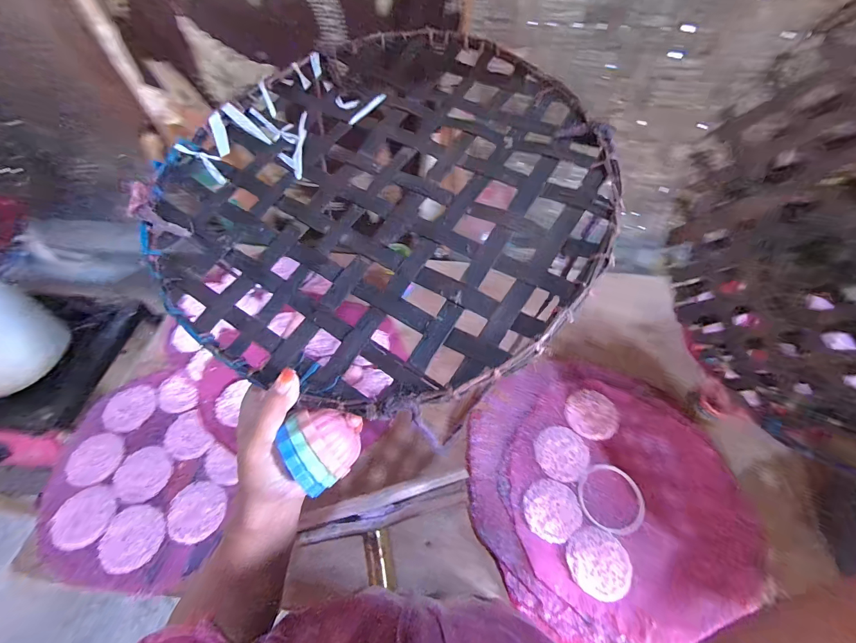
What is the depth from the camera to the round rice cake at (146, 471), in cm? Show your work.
Opposite edges: (119, 499), (166, 452)
Real size parallel to the image plane ≈ 10.4 cm
Size in pixels = √((166 − 119)² + (499 − 452)²) = 66 px
Focal length ≈ 360 px
Distance = focal length × real size ÷ size in pixels = 360 × 10.4 ÷ 66 = 56.7 cm
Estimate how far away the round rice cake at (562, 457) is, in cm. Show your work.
Opposite edges: (562, 426), (562, 482)
Real size parallel to the image plane ≈ 8.8 cm
Size in pixels = 482 − 426 = 56 px
Distance = focal length × real size ÷ size in pixels = 360 × 8.8 ÷ 56 = 56.6 cm
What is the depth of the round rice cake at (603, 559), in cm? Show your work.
Opposite edges: (598, 528), (599, 601)
Real size parallel to the image plane ≈ 9.8 cm
Size in pixels = √((599 − 598)² + (601 − 528)²) = 73 px
Distance = focal length × real size ÷ size in pixels = 360 × 9.8 ÷ 73 = 48.3 cm
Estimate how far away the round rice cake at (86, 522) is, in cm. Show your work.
Opposite edges: (110, 488), (56, 547)
Real size parallel to the image plane ≈ 11.9 cm
Size in pixels = √((110 − 56)² + (547 − 488)²) = 80 px
Distance = focal length × real size ÷ size in pixels = 360 × 11.9 ÷ 80 = 53.5 cm
